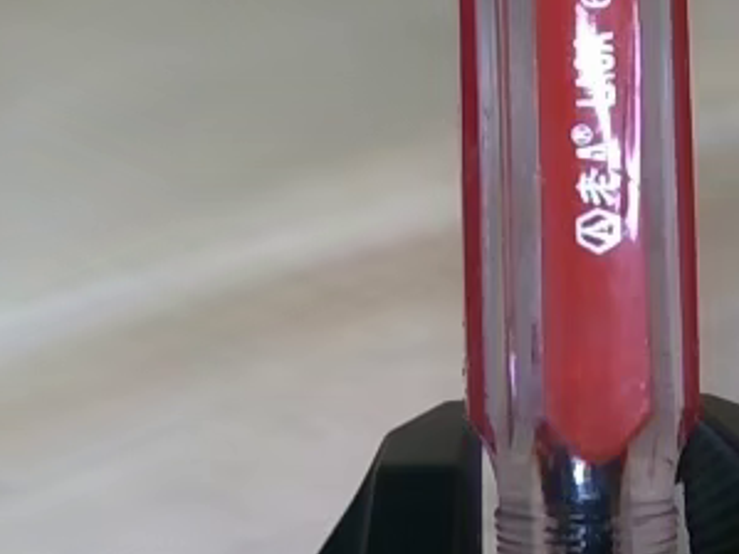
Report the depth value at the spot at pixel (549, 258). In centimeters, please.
8.6 cm
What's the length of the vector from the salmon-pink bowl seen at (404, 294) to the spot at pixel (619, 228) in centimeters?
not visible
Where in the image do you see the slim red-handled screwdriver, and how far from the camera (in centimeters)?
(574, 236), 8.5 cm
